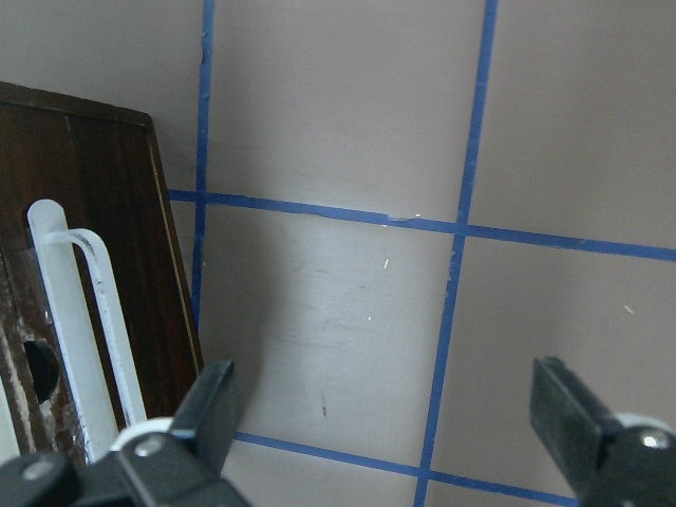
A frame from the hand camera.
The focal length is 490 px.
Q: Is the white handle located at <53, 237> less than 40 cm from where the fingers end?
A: yes
